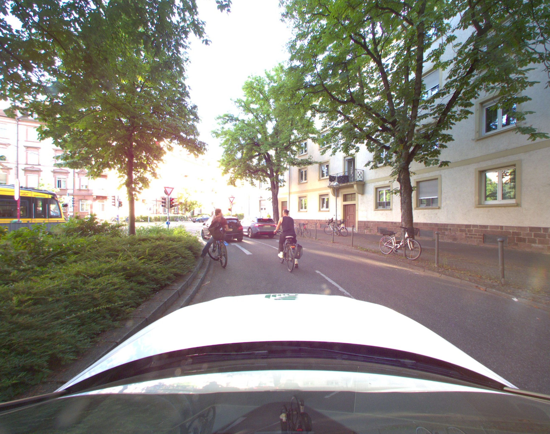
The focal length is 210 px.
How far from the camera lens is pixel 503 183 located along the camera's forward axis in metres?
8.93

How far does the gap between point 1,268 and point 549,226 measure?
556 inches

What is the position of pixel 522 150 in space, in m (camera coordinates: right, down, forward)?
(9.36, -2.46, 7.90)

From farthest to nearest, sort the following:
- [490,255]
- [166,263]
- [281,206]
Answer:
[281,206] > [490,255] > [166,263]

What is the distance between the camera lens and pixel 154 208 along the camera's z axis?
4494cm

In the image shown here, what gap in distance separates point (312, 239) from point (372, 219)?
18.1 ft

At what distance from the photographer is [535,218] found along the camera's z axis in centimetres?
757

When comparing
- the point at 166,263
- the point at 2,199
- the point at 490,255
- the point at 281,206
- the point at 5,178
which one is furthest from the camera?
the point at 5,178

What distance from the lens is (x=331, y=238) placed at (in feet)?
38.1

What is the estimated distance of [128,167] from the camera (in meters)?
9.14

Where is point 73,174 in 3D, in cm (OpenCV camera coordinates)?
(-3427, -683, 3428)

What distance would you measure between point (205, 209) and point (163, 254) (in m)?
60.1

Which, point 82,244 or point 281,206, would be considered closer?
point 82,244

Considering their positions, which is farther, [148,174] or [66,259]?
[148,174]

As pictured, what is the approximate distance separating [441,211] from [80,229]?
16238 mm

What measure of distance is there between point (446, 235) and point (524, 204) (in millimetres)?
3173

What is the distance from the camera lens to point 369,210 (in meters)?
15.5

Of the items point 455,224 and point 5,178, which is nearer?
point 455,224

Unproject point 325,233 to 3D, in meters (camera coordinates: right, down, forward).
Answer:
(3.72, 1.39, 16.33)

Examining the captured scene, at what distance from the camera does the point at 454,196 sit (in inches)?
405

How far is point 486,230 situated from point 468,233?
0.74 m

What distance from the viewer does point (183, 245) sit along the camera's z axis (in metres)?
5.73

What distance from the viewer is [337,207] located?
18439 mm
